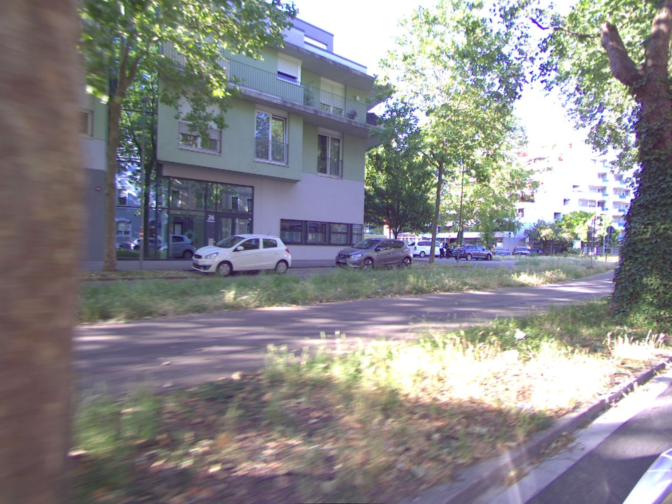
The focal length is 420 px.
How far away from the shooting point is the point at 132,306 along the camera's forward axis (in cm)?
627

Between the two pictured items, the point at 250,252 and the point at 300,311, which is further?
the point at 250,252

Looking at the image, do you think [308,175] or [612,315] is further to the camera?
[308,175]

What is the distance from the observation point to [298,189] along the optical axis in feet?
78.6

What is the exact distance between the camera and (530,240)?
78478 millimetres

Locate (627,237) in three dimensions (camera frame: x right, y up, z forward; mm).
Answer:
(5546, 277, 7868)

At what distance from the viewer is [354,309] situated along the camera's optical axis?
742 centimetres

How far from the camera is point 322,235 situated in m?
25.1

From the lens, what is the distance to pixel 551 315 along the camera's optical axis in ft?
23.7

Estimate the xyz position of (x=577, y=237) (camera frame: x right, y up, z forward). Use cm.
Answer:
(4254, 237, 7308)

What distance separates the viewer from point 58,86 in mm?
1642

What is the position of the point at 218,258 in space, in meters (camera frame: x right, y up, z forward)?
(-4.16, -0.20, 14.80)

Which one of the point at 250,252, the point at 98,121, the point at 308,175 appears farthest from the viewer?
the point at 308,175

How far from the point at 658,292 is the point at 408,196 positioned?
22.9 metres

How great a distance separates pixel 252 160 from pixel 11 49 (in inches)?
785

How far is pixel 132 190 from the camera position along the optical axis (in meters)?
49.3

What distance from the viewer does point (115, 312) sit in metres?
5.96

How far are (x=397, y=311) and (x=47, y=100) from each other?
248 inches

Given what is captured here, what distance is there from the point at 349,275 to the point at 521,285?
602 centimetres

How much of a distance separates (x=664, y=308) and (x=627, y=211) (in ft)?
6.11

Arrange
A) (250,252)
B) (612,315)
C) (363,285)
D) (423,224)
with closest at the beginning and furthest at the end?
(612,315), (363,285), (250,252), (423,224)

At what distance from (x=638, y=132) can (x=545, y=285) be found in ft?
21.5
